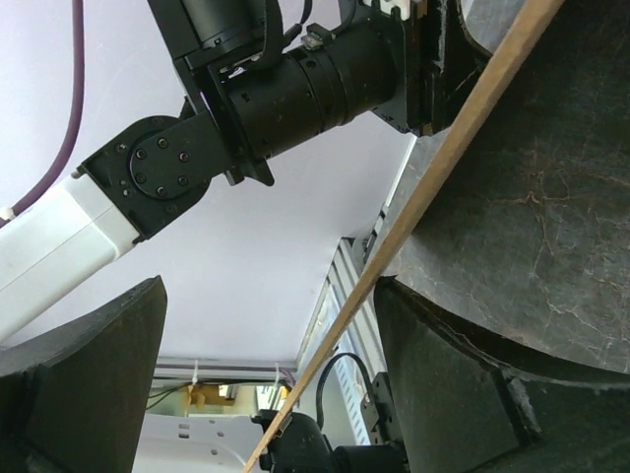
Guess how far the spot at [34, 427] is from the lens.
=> 64 millimeters
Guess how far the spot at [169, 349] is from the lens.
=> 693 millimeters
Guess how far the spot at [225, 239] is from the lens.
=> 585 millimeters
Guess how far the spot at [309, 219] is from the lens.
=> 594 millimeters
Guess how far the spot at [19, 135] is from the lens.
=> 439 millimeters
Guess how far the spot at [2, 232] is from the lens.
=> 230 millimeters
